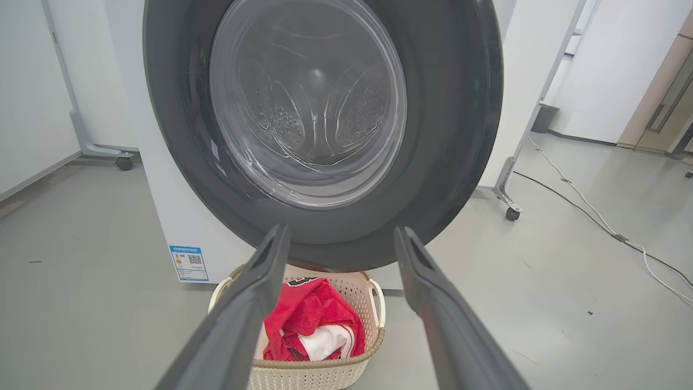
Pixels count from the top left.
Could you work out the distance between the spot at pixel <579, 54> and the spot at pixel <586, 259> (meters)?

2.527 m

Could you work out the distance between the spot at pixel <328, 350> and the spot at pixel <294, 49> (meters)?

0.512 m

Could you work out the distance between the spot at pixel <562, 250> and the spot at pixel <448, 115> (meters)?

1.170 m

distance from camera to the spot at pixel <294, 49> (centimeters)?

41.3 cm

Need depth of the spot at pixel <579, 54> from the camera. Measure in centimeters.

243.7 cm

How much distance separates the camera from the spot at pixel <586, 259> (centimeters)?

104.1 cm

